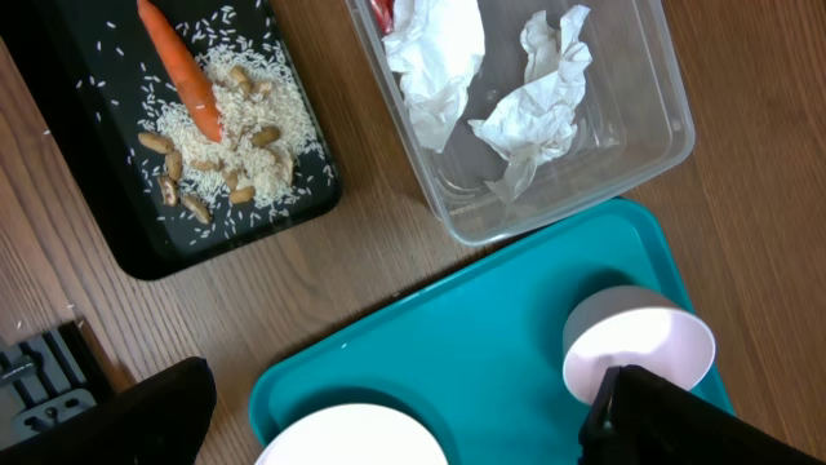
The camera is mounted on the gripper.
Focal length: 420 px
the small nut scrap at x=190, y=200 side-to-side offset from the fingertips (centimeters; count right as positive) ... -19
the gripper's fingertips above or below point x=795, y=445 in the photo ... above
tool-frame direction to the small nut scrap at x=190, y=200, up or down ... down
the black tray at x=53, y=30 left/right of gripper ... left
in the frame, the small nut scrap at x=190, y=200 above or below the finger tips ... above
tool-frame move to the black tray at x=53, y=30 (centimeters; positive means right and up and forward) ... (-29, 7, 29)
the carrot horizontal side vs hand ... left
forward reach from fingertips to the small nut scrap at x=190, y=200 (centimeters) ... 26
